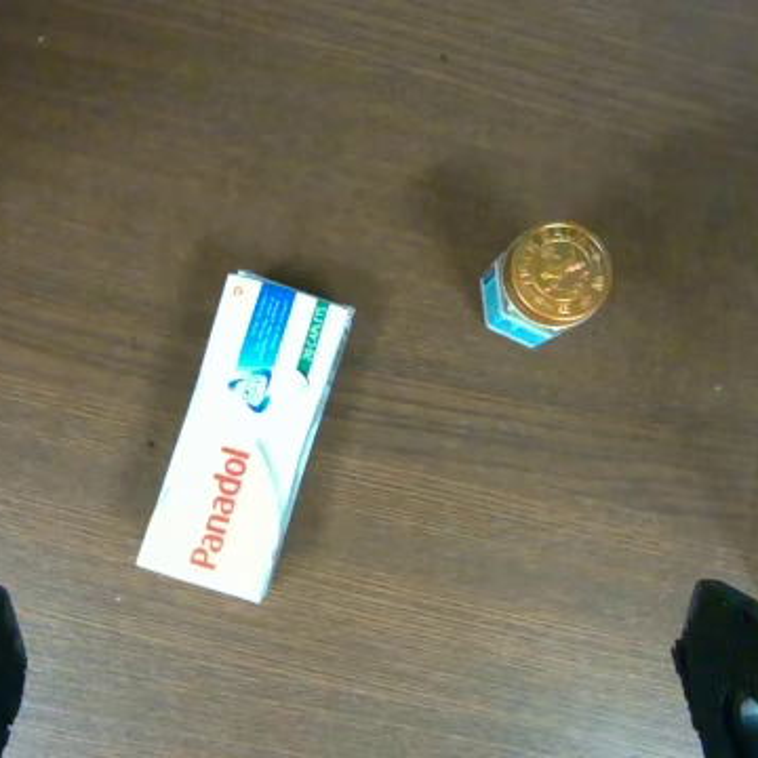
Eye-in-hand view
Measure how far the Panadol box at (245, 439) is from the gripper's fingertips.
Roughly 17.4 cm.
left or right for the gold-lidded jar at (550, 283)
Right.
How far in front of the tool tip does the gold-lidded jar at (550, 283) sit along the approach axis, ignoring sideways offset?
Roughly 17.5 cm.
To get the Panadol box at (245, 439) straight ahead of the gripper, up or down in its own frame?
Down.
